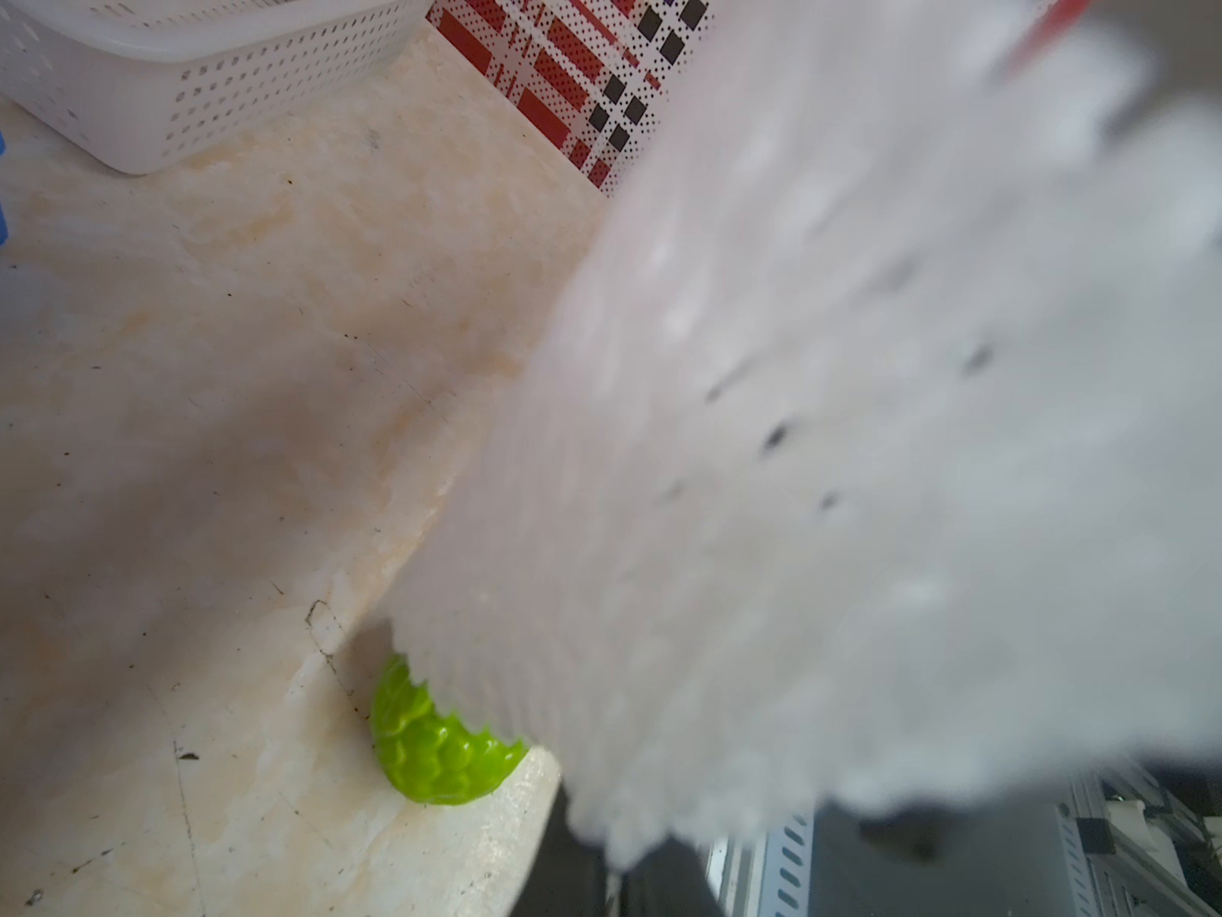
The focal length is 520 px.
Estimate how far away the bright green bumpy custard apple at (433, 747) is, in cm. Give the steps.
True size ≈ 6.1 cm
Edges: (372, 703), (492, 790)
Size in the image = √((492 − 372)² + (790 − 703)²) = 148 px
Distance = focal length × true size ÷ size in the image = 520 × 6.1 ÷ 148 = 21.4 cm
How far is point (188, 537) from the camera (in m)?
0.234
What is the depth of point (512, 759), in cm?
21.8
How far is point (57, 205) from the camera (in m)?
0.263
